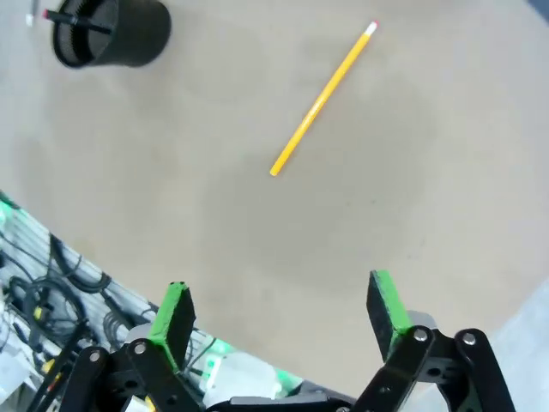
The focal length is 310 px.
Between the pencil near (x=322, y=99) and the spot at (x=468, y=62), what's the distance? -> 16 cm
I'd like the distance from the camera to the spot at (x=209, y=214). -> Around 35 cm.
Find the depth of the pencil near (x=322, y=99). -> It's roughly 28 cm from the lens.
